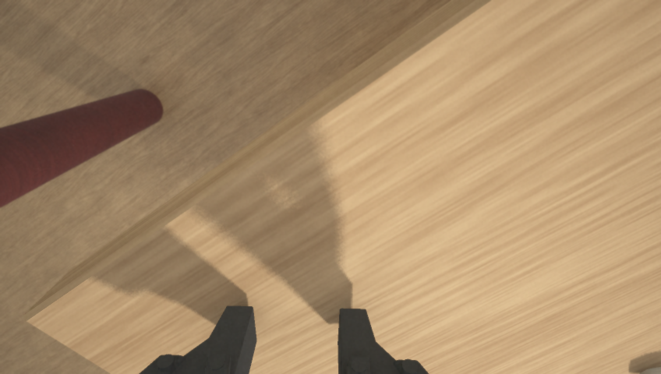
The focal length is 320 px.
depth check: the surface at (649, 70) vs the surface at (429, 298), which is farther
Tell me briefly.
Looks like the surface at (429, 298).
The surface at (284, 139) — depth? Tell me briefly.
9.5 centimeters, roughly.
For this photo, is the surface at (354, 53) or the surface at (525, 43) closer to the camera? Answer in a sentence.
The surface at (525, 43) is the nearer one.
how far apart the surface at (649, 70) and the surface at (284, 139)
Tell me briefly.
roughly 10.9 centimeters
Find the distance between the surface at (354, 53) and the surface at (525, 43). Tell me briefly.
74.7 centimeters
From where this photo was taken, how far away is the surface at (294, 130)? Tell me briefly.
Roughly 9.4 centimeters from the viewpoint.
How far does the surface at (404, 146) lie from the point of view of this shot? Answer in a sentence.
The camera is 9.7 centimeters from the surface at (404, 146).
